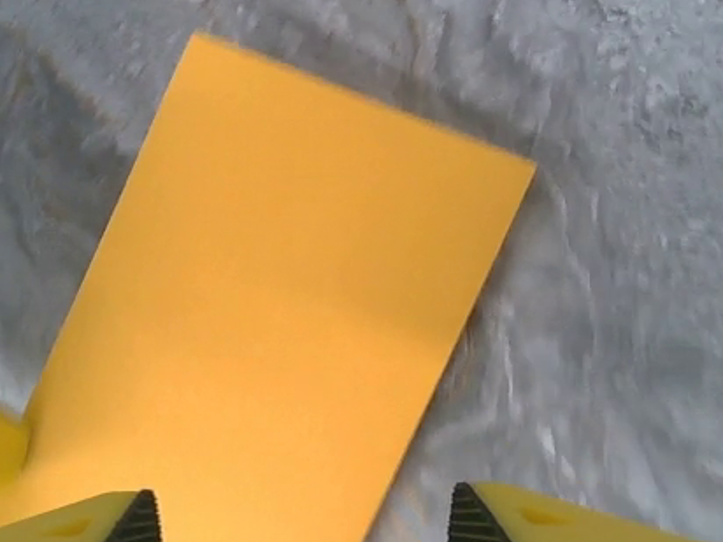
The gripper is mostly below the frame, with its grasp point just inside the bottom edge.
The sheet at (279, 365) sideways from the fingers: how far? Report lengths in centimetres. Answer: Best guess: 0.5 cm to the left.
How far ahead, along the approach direction, is the sheet at (279, 365) from the gripper fingers? Report lengths in centimetres. Answer: 8.2 cm in the pointing direction.
